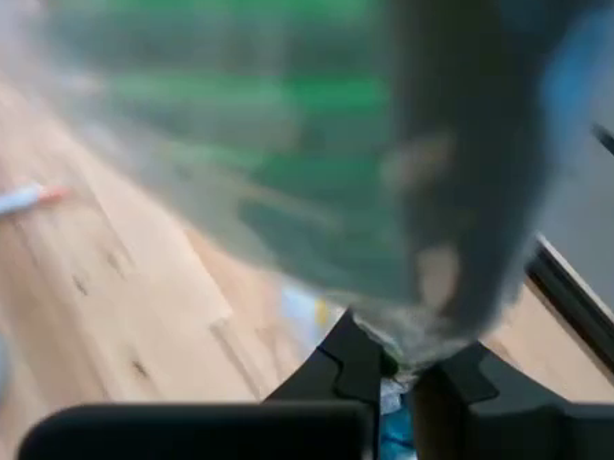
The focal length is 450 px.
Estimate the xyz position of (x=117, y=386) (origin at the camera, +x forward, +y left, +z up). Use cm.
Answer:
(30.5, 12.5, -10.4)

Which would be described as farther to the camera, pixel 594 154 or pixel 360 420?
pixel 594 154

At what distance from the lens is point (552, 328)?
35.4 cm

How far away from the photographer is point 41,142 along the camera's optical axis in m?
0.385

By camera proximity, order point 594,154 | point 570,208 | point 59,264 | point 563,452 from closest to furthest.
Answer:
point 563,452, point 59,264, point 570,208, point 594,154

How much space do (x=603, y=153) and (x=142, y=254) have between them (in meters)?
1.840

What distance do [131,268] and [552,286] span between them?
0.342 metres

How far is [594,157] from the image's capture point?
63.78 inches

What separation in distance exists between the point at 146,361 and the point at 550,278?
1.070ft

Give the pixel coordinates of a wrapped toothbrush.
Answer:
(361, 166)

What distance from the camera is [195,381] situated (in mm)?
311

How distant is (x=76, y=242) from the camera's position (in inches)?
13.75

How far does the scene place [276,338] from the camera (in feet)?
1.083

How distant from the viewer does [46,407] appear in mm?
296

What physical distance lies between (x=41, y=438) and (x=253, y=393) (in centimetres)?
29.1

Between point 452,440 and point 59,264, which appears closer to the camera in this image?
point 452,440

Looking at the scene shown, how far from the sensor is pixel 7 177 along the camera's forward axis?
0.368 metres

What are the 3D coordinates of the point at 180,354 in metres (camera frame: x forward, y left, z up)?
(0.319, 0.087, -0.087)
